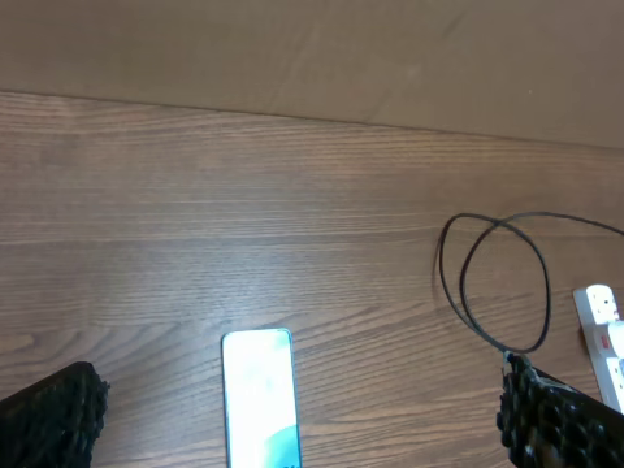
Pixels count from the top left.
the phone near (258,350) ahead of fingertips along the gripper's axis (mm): 285
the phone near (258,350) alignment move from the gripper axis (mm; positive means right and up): -53, -242
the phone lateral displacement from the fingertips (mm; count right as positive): -53
